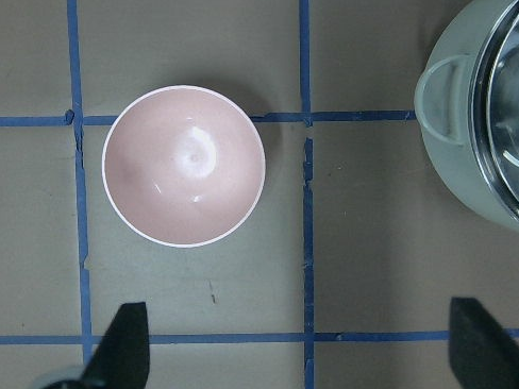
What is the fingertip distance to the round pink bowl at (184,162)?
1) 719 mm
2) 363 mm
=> 2)
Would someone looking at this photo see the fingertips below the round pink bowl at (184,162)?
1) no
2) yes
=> 2)
